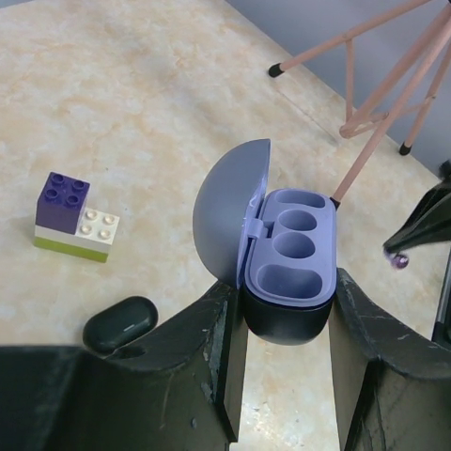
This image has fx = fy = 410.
What's the physical length of the purple block located at (62,196) (inches)? Answer in a sentence.
It measures roughly 1.9 in.
Between the purple block located at (62,196) and the charging case, which is further from where the shot was taken? Answer in a sentence.
The purple block is the more distant one.
